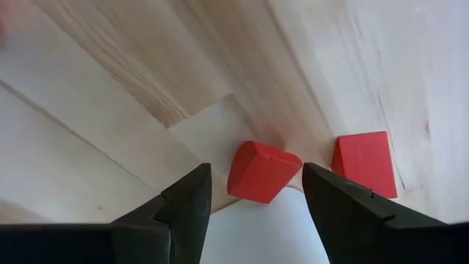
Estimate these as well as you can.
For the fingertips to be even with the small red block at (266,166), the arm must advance 13 mm.
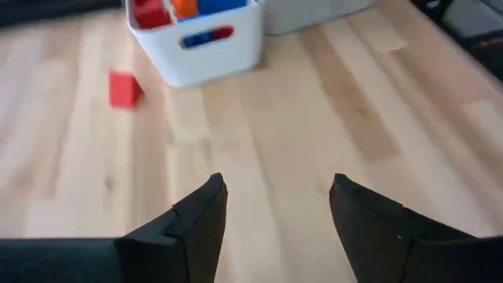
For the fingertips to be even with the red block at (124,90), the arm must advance 191 mm.
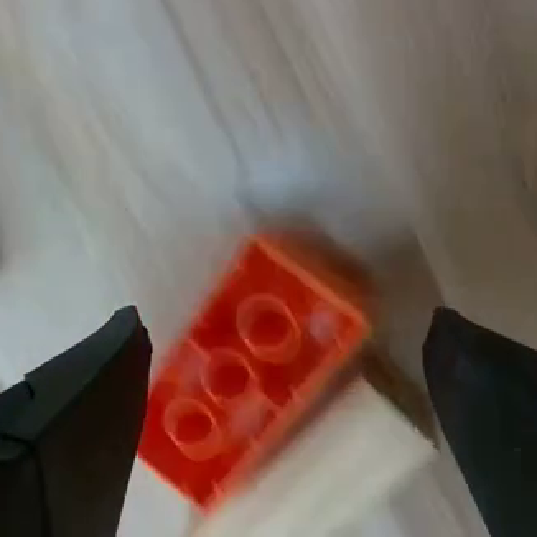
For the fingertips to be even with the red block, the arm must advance 6 mm.
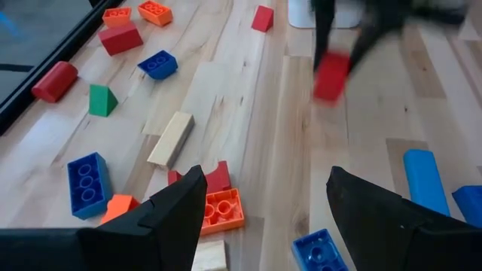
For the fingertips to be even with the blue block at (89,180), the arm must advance 129 mm.
